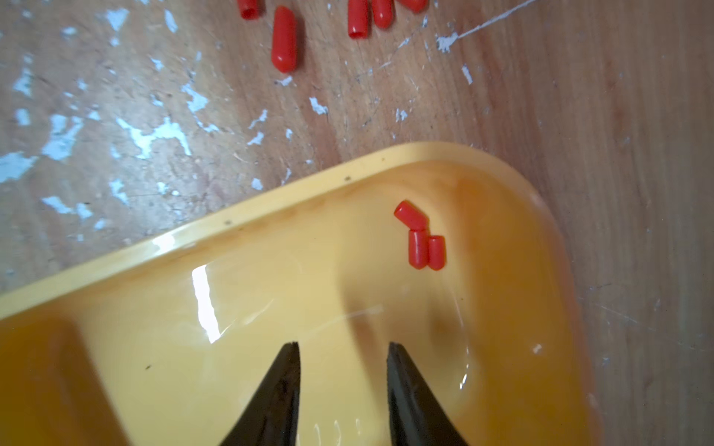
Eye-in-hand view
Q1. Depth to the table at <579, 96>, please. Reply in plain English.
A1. 14.9 cm.

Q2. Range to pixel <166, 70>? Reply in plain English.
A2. About 12.3 cm.

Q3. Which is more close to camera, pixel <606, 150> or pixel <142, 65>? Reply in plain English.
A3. Pixel <142, 65> sits closer.

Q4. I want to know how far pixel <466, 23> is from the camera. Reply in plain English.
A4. The camera is 13.7 cm from pixel <466, 23>.

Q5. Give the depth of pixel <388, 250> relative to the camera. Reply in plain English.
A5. It's about 14.5 cm away.

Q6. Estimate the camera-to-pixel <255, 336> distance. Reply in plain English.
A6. 14.1 cm or so.

